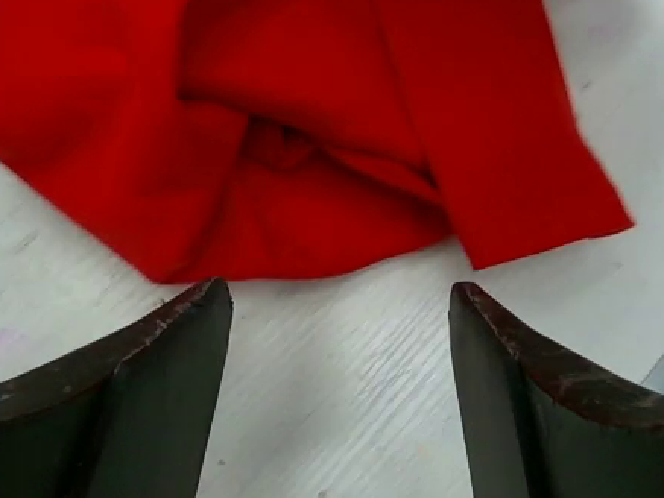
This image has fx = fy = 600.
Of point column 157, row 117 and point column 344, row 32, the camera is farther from point column 344, row 32.
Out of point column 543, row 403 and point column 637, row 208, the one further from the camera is point column 637, row 208.
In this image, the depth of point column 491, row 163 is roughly 8.4 in.
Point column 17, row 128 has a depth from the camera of 7.4 in.
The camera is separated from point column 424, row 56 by 8.6 in.
